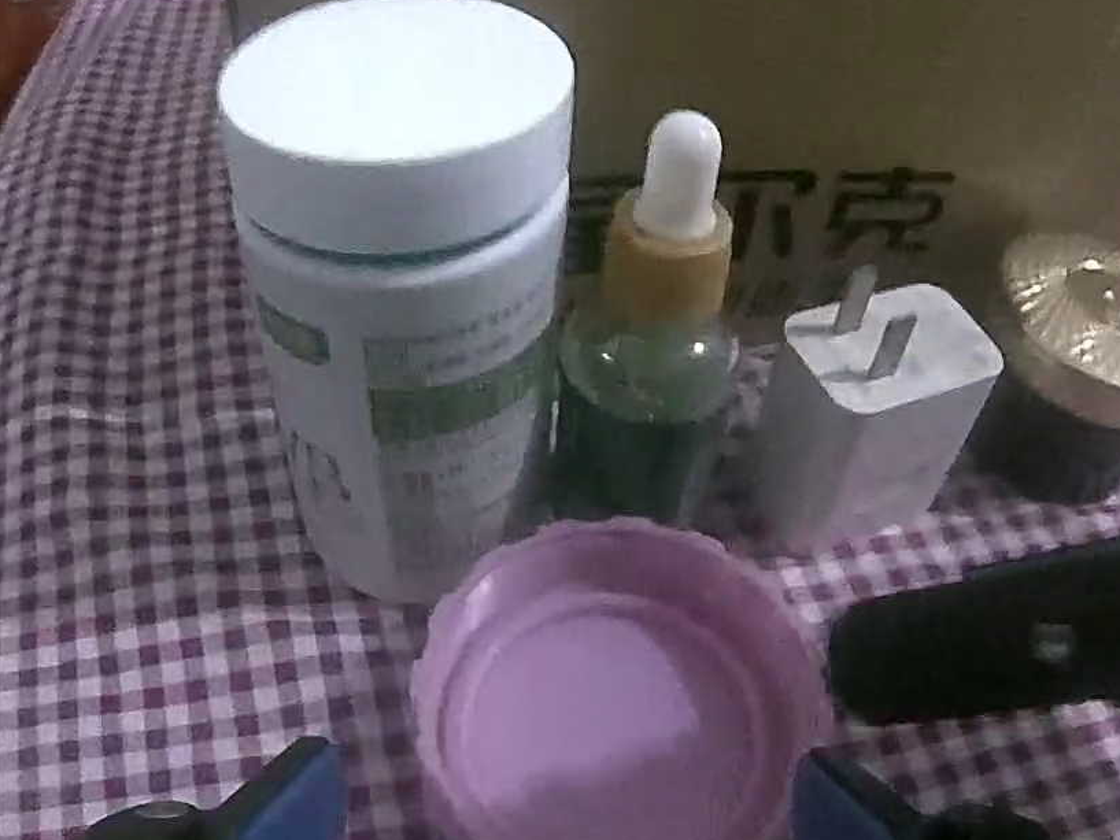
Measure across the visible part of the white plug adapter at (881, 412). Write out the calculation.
Physical span ≈ 4.8 cm
Edge pixels: (762, 440), (991, 387)
Span in the image = √((991 - 762)² + (440 - 387)²) = 235 px
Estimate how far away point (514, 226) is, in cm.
13.8
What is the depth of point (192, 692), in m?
0.185
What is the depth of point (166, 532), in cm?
20.5
